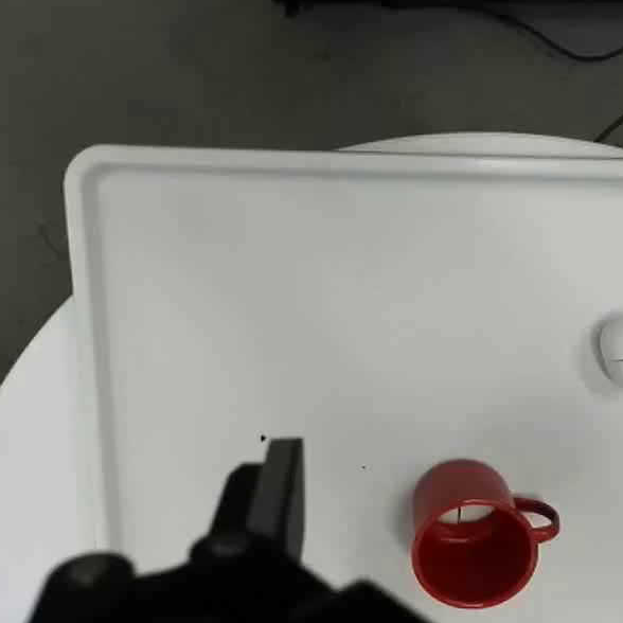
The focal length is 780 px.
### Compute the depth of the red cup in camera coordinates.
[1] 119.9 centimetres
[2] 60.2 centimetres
[2] 60.2 centimetres

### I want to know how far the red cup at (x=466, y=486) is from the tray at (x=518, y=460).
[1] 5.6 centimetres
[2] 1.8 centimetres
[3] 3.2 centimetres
[1] 5.6 centimetres

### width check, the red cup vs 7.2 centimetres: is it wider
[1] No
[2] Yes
[2] Yes

